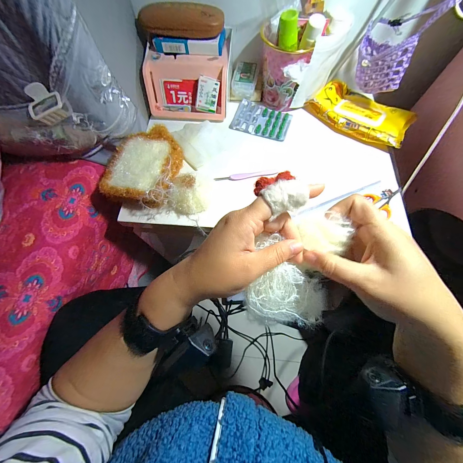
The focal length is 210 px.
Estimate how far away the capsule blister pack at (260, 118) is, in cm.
44.5
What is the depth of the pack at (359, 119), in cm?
43.0
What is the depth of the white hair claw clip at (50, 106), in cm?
30.8
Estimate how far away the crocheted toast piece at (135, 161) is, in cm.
37.4
